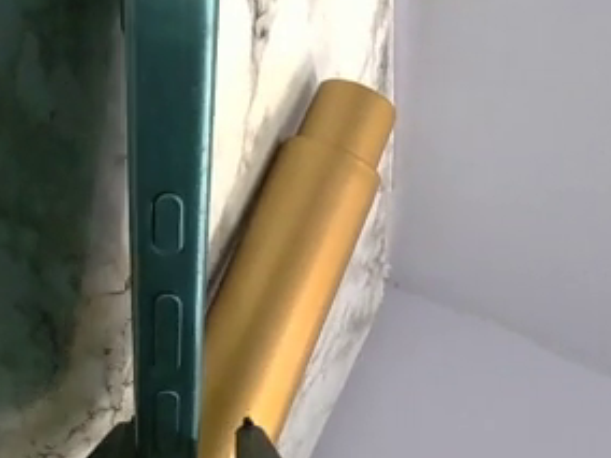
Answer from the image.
Guess how far pixel (515, 241) is from the lens. Give it in centimeters. Return JSON. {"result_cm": 53.1}
How far from the camera would you say pixel (500, 61) is (centimeters)? Return JSON. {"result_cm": 35.4}
nearer the camera? pixel (446, 134) or pixel (91, 349)
Return JSON. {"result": "pixel (91, 349)"}
Give me the range from the camera to pixel (104, 173). Give it in centimeters. Return JSON. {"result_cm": 15.3}
From the camera, how far is pixel (119, 147) (centimeters)? Return JSON. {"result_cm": 15.4}
Camera distance of pixel (480, 207) (centimeters)? Return JSON. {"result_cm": 50.2}
